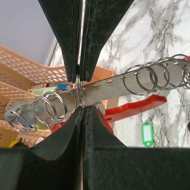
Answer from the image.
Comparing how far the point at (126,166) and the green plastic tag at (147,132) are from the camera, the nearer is the point at (126,166).
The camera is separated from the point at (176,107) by 408 mm.
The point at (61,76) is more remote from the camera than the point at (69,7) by 479 mm.
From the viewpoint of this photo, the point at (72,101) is 150 mm away.
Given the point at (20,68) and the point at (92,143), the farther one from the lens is the point at (20,68).
